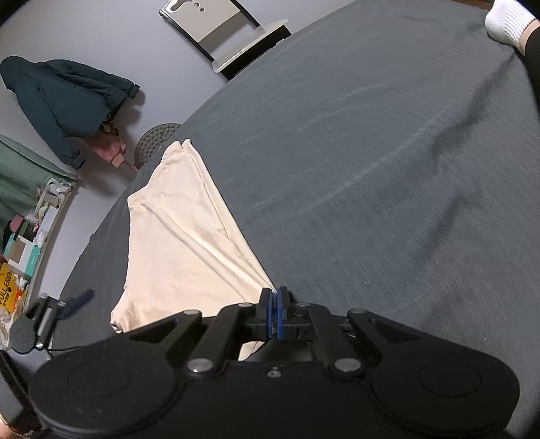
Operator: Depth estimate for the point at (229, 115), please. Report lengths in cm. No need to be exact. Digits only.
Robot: 34
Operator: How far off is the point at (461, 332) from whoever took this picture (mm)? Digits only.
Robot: 90
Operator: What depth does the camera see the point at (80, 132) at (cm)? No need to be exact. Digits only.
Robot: 89
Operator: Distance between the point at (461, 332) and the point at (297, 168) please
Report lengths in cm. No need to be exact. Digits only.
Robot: 17
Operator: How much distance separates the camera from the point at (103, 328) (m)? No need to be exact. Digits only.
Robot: 0.30
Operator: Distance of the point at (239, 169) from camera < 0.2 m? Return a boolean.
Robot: False
